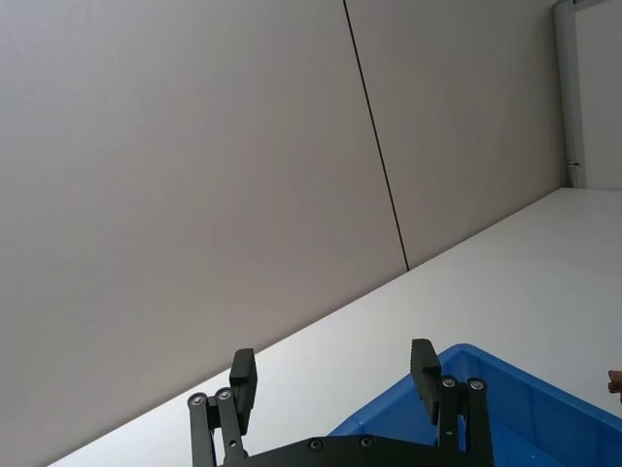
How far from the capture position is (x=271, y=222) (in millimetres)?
529

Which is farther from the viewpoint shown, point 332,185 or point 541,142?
point 541,142

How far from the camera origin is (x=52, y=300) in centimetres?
42.2

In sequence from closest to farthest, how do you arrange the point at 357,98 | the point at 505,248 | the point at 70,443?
the point at 70,443
the point at 357,98
the point at 505,248

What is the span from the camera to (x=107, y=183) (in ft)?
1.422

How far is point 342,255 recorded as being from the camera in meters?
0.589

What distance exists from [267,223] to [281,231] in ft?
0.077

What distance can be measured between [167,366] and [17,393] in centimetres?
15.6

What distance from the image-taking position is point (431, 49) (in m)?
0.601

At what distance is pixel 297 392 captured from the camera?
44.3 centimetres

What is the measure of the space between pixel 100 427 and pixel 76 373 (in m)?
0.078

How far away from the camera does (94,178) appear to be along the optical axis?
16.82 inches

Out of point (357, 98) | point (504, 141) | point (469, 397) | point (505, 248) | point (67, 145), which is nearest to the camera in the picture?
point (469, 397)

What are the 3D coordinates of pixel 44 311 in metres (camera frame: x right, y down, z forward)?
(-0.297, 0.093, 0.419)

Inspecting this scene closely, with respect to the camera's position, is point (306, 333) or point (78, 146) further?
point (306, 333)

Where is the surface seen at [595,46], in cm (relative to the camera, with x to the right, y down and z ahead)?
(46.9, -30.1, 63.0)

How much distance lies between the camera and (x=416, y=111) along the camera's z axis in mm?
609

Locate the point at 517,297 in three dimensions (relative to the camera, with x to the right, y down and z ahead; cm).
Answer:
(26.8, 9.1, 49.8)

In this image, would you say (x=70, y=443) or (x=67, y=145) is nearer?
(x=67, y=145)

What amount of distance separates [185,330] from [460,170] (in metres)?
0.513

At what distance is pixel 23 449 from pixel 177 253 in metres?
0.271

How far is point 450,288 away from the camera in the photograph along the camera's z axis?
22.11 inches

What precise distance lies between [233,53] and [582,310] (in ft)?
1.707
